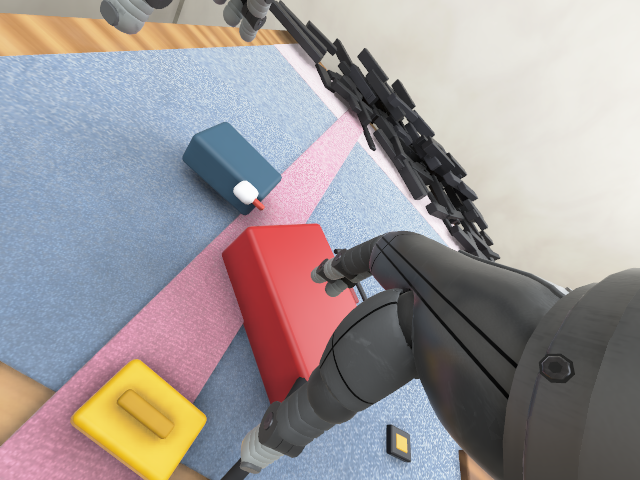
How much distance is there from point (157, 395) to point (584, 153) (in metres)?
2.094

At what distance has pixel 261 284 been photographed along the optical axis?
312mm

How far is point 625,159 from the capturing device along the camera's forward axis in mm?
1414

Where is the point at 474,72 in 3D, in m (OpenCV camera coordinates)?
(0.809, -0.877, 1.388)

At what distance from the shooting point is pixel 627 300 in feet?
0.120

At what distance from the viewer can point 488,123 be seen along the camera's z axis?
59.00 inches

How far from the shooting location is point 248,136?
21.36 inches

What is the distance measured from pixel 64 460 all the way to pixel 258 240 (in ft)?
0.773

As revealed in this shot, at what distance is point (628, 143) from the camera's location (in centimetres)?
137.3

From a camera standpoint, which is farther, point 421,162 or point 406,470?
point 421,162

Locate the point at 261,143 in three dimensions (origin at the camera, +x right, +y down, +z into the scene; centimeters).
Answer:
(-12.4, -20.4, 56.1)

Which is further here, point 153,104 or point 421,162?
point 421,162

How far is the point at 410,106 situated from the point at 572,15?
812 mm

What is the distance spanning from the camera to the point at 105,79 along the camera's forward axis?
38.0cm

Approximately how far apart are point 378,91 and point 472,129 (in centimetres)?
75.1

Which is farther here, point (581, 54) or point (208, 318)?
point (581, 54)

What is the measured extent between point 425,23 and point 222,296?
1663 mm

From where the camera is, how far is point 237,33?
74.0 cm

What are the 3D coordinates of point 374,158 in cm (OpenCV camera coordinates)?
(20.4, -30.6, 99.4)

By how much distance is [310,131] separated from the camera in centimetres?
74.5

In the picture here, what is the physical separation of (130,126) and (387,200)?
2.340ft

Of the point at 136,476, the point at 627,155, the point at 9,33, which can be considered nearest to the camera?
the point at 136,476

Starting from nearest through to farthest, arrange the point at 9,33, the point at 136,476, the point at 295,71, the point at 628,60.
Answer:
the point at 136,476 → the point at 9,33 → the point at 295,71 → the point at 628,60
